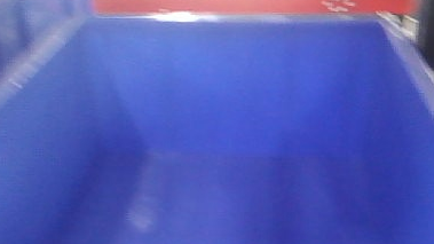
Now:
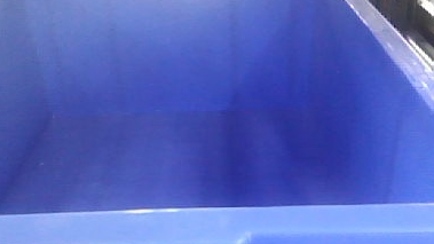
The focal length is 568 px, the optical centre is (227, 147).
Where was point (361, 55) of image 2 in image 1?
[421, 142]
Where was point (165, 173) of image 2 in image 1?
[213, 226]
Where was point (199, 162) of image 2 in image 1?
[247, 215]
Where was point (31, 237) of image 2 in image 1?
out of view
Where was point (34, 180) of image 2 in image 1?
[87, 225]
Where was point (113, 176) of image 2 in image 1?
[163, 226]
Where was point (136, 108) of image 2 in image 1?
[187, 148]
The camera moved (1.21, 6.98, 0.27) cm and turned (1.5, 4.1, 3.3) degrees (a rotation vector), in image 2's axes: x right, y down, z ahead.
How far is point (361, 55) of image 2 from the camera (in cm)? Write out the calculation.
Match in image 1: (421, 142)
Lens distortion: small
Without the rotation = (421, 142) rotated by (-1.5, -4.1, -3.3) degrees = (376, 147)
Shift in y = 147 - 55 = 92 px
Pixels from centre = 147 - 147 = 0 px
Depth = (focal length × move down - pixels from centre × move ahead) / shift = (568 × 6.98 - 0 × 0.27) / 92 = (3964.64 - 0) / 92 = 3964.64 / 92 = 43.1 cm
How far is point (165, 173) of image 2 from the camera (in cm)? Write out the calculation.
Match in image 1: (213, 226)
Lens distortion: small
Without the rotation = (213, 226) rotated by (-1.5, -4.1, -3.3) degrees = (177, 243)
Shift in y = 243 - 173 = 70 px
Pixels from centre = 243 - 147 = 96 px
Depth = (focal length × move down - pixels from centre × move ahead) / shift = (568 × 6.98 - 96 × 0.27) / 70 = (3964.64 - 25.92) / 70 = 3938.72 / 70 = 56.3 cm
